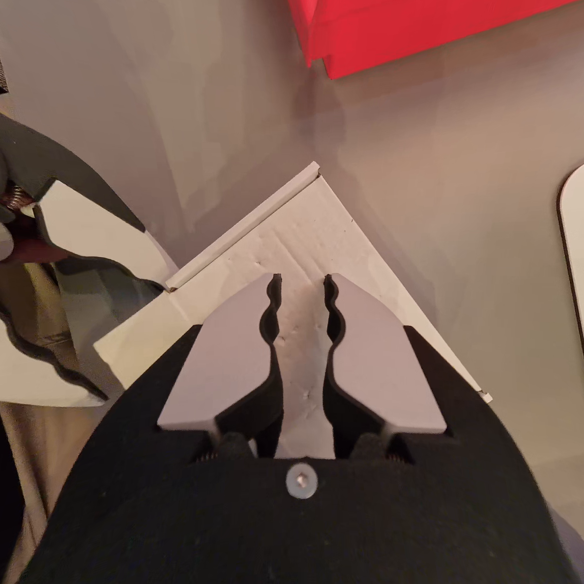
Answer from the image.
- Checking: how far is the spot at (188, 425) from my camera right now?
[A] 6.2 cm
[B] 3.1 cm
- [A]
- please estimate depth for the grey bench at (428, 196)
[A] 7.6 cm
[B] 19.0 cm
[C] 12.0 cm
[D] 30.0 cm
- [B]
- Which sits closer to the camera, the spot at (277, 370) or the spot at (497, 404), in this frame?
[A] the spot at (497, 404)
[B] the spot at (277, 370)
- [B]
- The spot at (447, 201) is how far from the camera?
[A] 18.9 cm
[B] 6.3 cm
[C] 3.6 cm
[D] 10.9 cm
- [A]
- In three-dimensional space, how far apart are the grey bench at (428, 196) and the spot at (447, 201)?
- 1.4 cm
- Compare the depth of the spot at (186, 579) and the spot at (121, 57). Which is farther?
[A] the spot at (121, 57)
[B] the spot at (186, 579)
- [A]
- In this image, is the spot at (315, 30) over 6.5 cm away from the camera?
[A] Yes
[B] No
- [A]
